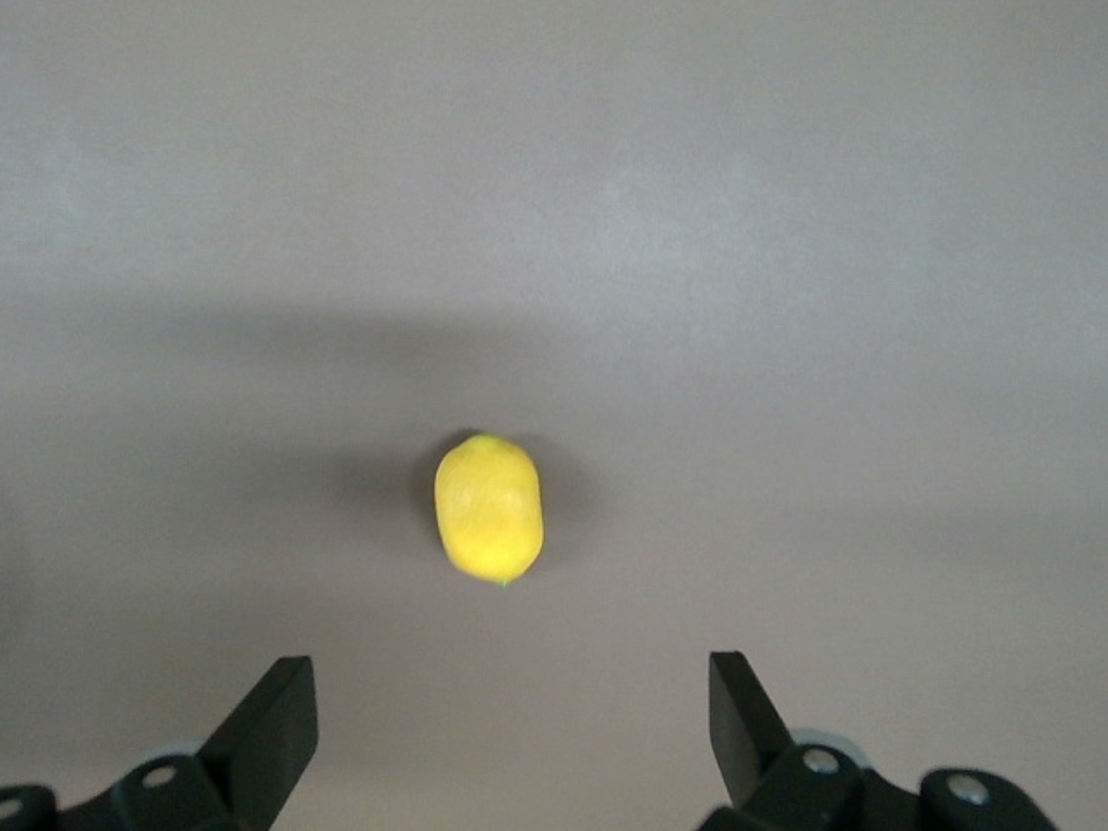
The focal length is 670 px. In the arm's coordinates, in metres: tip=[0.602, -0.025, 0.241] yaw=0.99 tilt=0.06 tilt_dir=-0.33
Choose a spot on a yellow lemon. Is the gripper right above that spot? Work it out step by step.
Yellow lemon: at (487, 480)
Going straight down, the gripper lands at: (528, 463)
Gap right in the image: about -0.021 m
Gap up in the image: about -0.006 m
Image right, in the arm's axes = (cos(yaw), sin(yaw)) = (cos(0.99), sin(0.99)) = (0.549, 0.836)
Image up, in the arm's axes = (-sin(yaw), cos(yaw)) = (-0.836, 0.549)
Move = gap right * image right + gap up * image up = -0.021 * (0.549, 0.836) + (-0.006) * (-0.836, 0.549) = (-0.007, -0.021) m
New position = tip + move = (0.602, -0.025) + (-0.007, -0.021) = (0.595, -0.046) m
Distance to move = sqrt((-0.007)^2 + (-0.021)^2) = 0.022 m
Lined up (within 0.02 m)? 0.022 >= 0.02, so no
